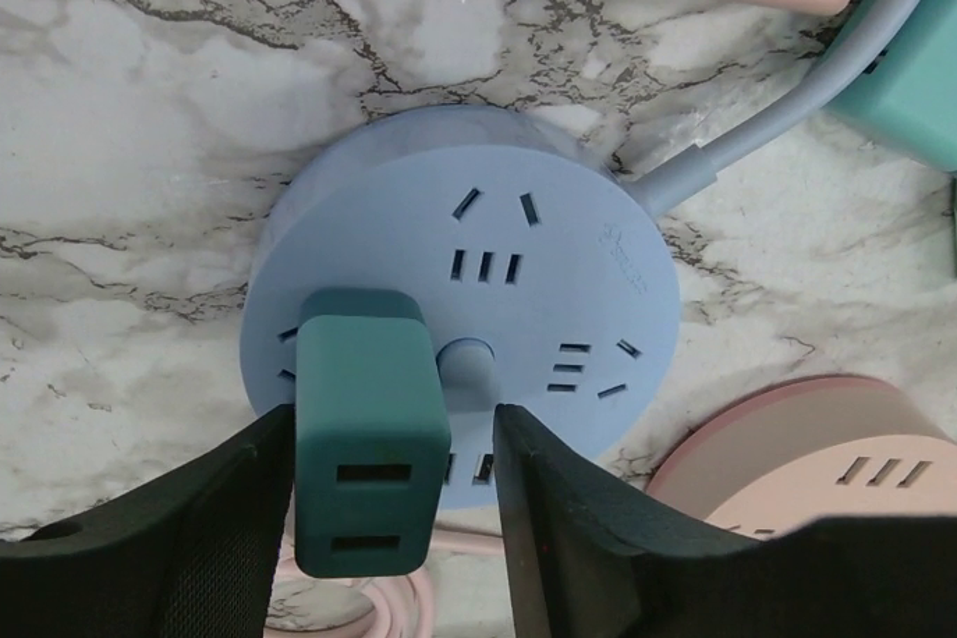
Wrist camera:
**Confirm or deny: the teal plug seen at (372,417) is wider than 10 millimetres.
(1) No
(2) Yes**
2

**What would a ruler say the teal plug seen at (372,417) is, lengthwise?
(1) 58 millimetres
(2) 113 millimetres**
1

